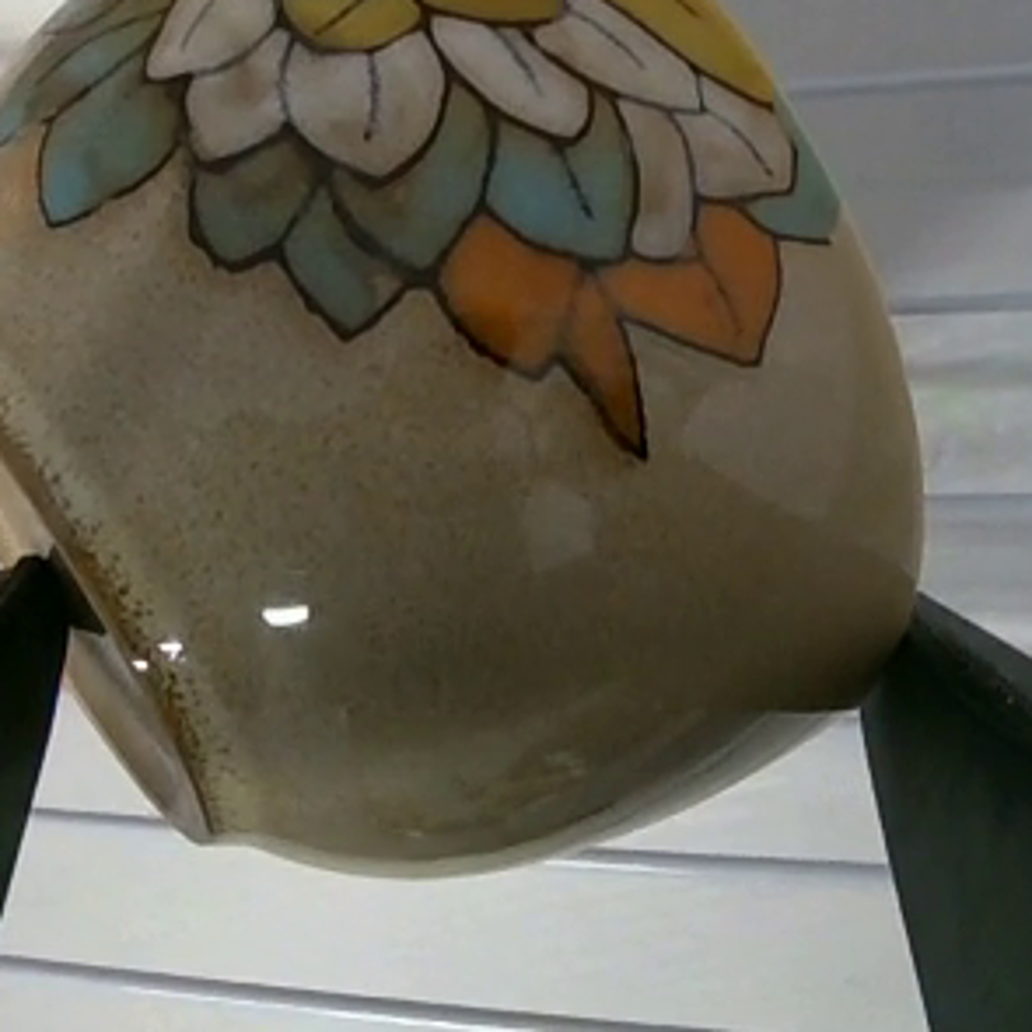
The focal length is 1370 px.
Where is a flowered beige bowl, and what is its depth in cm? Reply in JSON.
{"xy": [453, 540], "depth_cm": 10.3}
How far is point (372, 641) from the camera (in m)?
0.104
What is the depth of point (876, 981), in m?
0.271
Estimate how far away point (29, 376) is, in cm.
11.0
